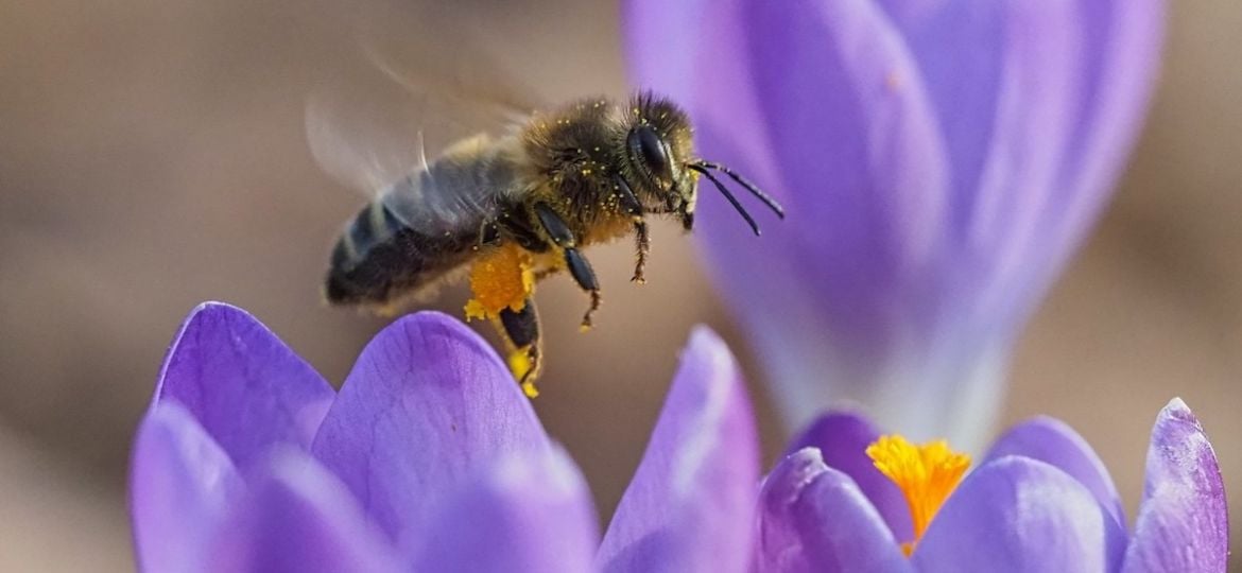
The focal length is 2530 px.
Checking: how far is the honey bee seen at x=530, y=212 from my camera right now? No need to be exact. That's 0.08 m.
